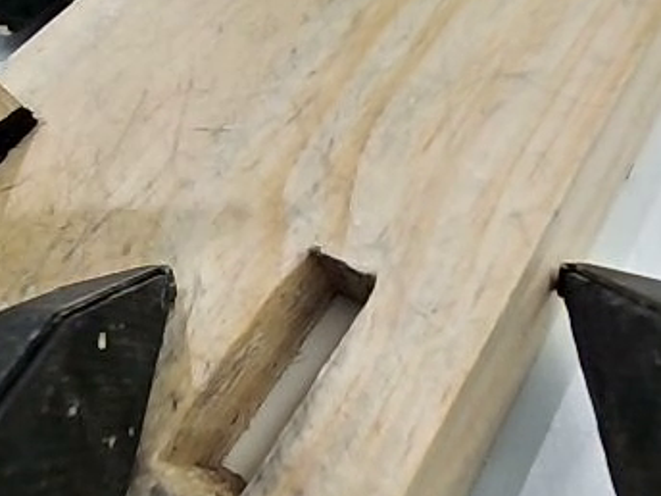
- The spot at pixel (x=642, y=162) is less than 20cm from camera, true?
- yes
- closest to cam between the spot at pixel (x=342, y=285) and the spot at pixel (x=640, y=295)?
- the spot at pixel (x=640, y=295)
- Compare the spot at pixel (x=621, y=125) with the spot at pixel (x=283, y=43): which one is closer to the camera?
- the spot at pixel (x=621, y=125)
- Depth to the spot at pixel (x=562, y=398), please.
- ~10.6cm
- Report the depth value at the spot at pixel (x=446, y=58).
- ~11.4cm
